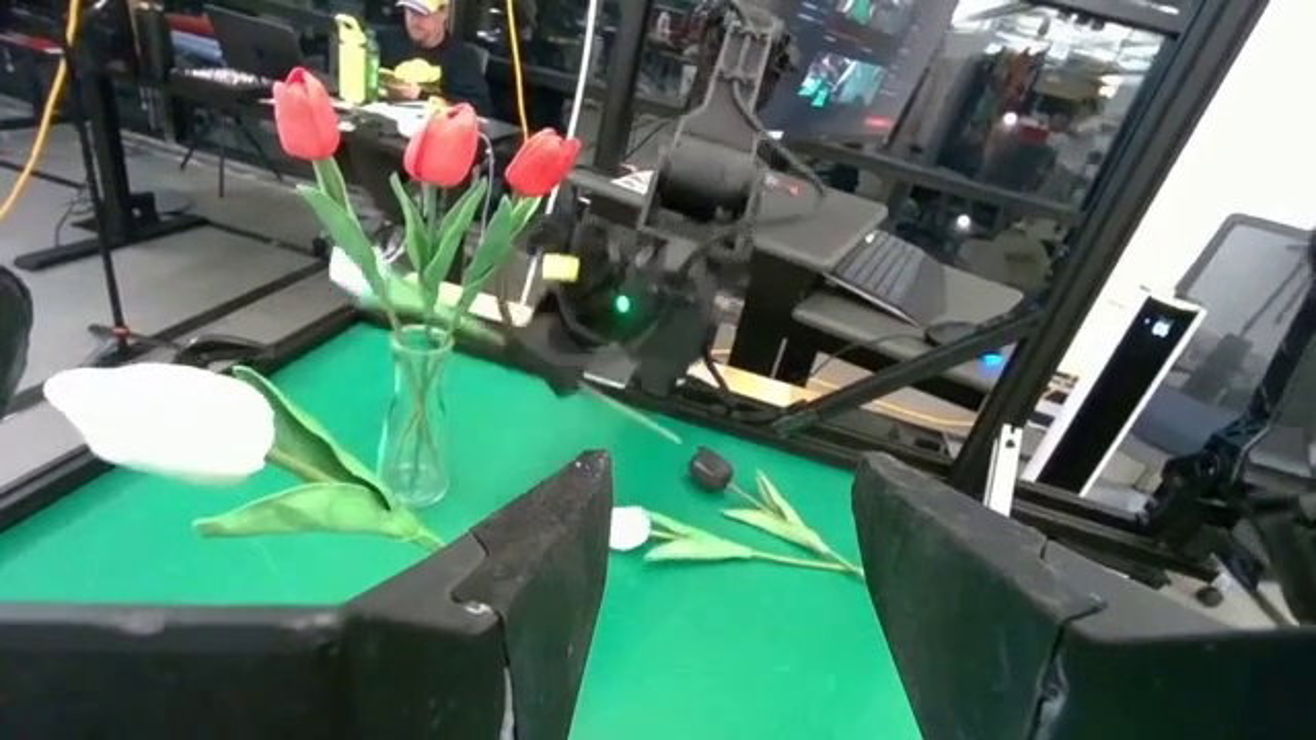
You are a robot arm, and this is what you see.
- Depth to the red tulip seen at x=303, y=105, please. Use cm. Answer in a sentence.
- Seen from the camera, the red tulip seen at x=303, y=105 lies at a depth of 35.5 cm.
- I need the width of the red tulip seen at x=303, y=105. Use cm. Answer in a sentence.
- The estimated width of the red tulip seen at x=303, y=105 is 3.0 cm.
- What depth would a depth sensor at the camera report for the white tulip seen at x=628, y=533 in cm? Answer in a sentence.
- The distance from the camera to the white tulip seen at x=628, y=533 is 55.2 cm.
